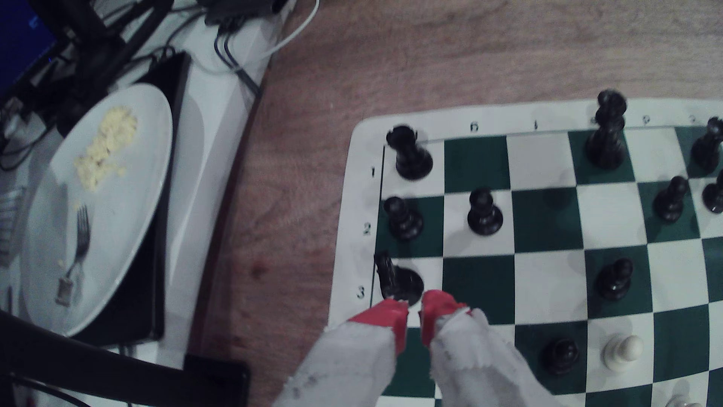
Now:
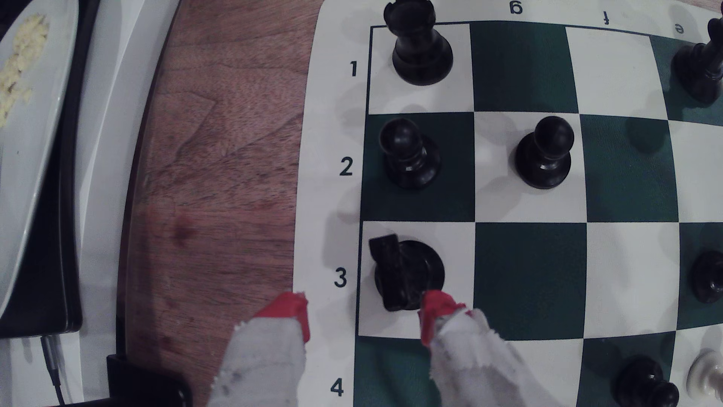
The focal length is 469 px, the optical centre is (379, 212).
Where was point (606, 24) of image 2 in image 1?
[535, 129]
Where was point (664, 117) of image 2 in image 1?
[573, 184]
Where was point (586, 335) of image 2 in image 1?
[517, 323]
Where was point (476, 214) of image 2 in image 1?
[444, 252]
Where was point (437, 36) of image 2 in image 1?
[419, 149]
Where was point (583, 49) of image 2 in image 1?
[517, 149]
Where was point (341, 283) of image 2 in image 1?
[361, 295]
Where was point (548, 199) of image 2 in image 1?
[489, 241]
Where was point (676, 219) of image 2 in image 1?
[581, 248]
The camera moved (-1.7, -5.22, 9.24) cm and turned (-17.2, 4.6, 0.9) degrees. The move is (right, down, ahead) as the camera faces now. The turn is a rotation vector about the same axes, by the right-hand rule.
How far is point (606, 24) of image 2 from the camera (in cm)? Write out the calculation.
In image 1: (535, 129)
Lens distortion: too large to triangulate
Depth ≈ 14.4 cm
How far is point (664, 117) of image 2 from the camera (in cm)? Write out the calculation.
In image 1: (573, 184)
Lens distortion: too large to triangulate
Depth ≈ 13.4 cm
